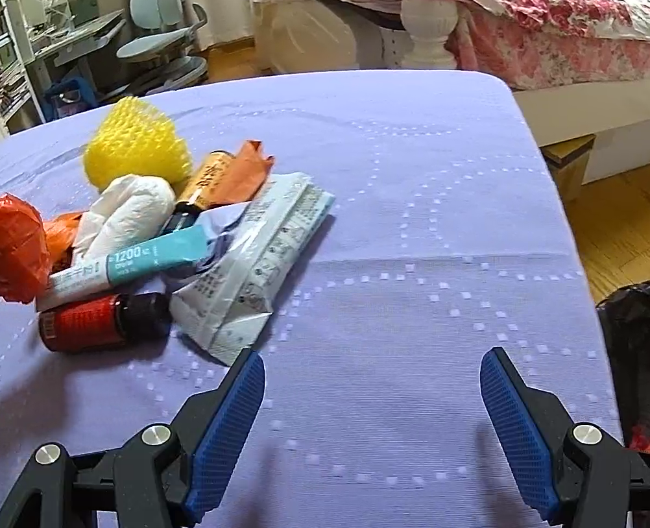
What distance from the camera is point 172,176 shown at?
246 mm

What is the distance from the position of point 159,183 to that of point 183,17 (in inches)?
99.61

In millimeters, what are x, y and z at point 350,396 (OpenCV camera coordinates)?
(8, 47, 138)

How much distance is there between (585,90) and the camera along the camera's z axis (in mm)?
748

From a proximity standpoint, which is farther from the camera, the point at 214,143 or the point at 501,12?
the point at 501,12

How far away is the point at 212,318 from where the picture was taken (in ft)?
0.51

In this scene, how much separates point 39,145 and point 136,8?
219.9cm

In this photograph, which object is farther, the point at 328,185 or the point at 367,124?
the point at 367,124

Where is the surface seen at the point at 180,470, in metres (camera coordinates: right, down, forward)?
(-0.029, 0.039, 0.066)

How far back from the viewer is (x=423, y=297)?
16.2 centimetres

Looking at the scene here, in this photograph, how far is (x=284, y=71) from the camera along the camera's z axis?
5.812ft

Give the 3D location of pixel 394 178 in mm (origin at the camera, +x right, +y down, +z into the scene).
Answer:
(39, -49, 223)

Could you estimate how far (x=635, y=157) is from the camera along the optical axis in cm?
105.0

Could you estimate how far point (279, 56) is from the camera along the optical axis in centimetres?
174.5

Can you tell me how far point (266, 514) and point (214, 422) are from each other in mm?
57

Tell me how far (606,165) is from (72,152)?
1361mm

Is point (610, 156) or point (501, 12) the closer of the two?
point (501, 12)

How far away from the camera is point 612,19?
1.952 ft

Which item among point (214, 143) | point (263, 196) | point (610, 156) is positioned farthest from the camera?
point (610, 156)

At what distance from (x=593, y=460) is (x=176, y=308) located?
0.515ft

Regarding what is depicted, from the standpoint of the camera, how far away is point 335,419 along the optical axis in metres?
0.13

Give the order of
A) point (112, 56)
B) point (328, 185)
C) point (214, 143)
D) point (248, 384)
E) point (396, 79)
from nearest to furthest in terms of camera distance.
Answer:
point (248, 384), point (328, 185), point (214, 143), point (396, 79), point (112, 56)

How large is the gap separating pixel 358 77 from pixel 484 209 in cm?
21.7
